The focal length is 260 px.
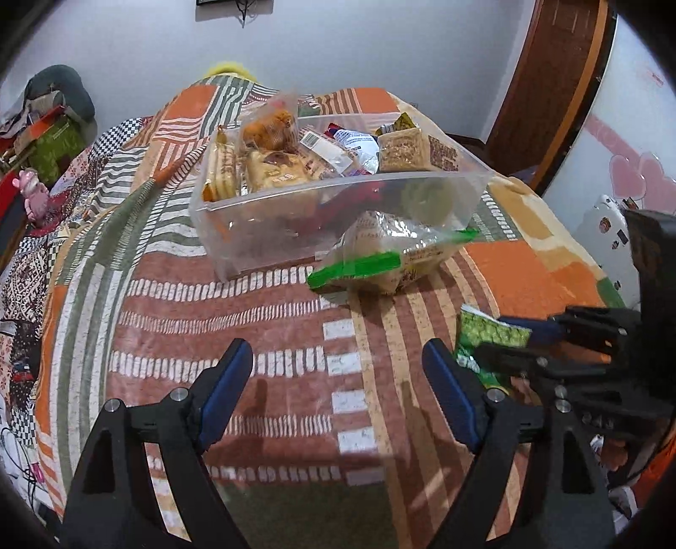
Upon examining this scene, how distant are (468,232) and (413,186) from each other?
5.4cm

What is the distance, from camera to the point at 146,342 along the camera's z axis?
0.517ft

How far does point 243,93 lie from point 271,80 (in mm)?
861

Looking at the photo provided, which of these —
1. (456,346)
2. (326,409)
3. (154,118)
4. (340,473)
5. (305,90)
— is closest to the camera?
(340,473)

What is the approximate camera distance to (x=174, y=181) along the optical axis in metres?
0.281

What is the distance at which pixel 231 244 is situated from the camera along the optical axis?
17.6 cm

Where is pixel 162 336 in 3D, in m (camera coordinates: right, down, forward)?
(-0.138, 0.050, 0.165)

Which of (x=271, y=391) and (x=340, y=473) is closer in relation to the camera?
(x=340, y=473)

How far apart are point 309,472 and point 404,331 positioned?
0.109 metres

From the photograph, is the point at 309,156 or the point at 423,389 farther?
the point at 309,156

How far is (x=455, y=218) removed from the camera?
23.2 cm

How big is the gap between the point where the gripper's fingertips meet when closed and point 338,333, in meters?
0.037

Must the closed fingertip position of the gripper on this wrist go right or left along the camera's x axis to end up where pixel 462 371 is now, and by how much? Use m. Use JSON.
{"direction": "right", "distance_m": 0.046}

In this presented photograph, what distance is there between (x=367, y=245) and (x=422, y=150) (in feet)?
0.351

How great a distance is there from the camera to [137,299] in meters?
0.174

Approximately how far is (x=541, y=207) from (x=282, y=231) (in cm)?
39.2

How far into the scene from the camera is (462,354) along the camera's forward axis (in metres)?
0.152

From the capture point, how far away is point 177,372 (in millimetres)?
152

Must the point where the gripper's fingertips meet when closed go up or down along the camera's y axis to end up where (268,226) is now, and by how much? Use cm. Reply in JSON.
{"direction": "up", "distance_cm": 6.7}

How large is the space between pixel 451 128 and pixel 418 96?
484 mm

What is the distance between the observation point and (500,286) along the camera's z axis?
0.663 ft

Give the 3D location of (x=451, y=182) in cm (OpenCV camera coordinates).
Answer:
(9.2, -7.4, 19.0)

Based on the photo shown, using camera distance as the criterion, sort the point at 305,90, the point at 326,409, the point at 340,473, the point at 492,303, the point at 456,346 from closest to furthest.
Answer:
1. the point at 340,473
2. the point at 326,409
3. the point at 456,346
4. the point at 492,303
5. the point at 305,90

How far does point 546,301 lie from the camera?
186 mm

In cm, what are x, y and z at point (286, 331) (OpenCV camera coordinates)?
(-3.5, 3.9, 16.9)

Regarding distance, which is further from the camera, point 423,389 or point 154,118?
point 154,118

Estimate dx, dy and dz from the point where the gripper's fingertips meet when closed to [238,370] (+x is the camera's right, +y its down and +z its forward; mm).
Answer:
(-41, 5, -35)
